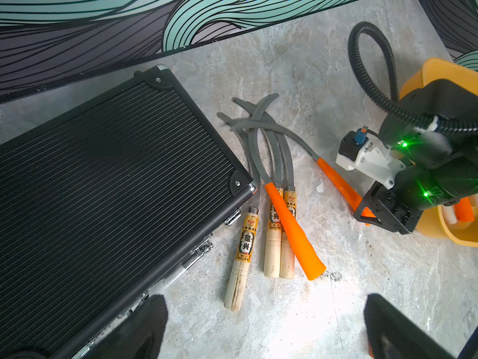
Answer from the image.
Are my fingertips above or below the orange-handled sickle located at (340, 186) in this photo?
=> below
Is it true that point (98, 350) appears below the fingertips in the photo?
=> yes
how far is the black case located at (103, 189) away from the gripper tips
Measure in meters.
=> approximately 0.228 meters
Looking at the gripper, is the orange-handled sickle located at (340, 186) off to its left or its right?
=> right
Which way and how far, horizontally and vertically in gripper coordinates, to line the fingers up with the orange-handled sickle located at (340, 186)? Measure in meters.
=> right: 0.137 meters, down: 0.080 meters
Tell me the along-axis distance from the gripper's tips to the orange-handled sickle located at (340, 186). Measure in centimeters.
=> approximately 26.8 centimeters
